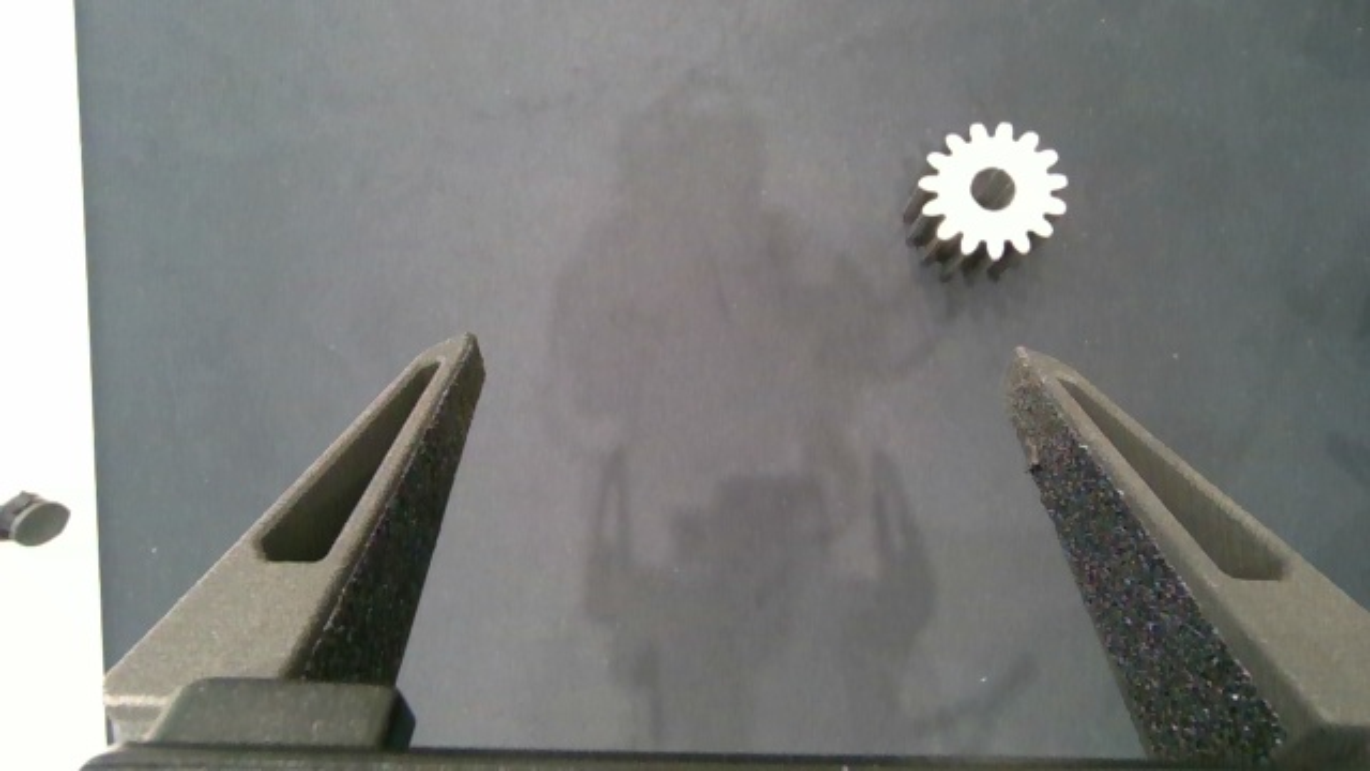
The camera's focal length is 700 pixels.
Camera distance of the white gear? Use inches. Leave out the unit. 9.6
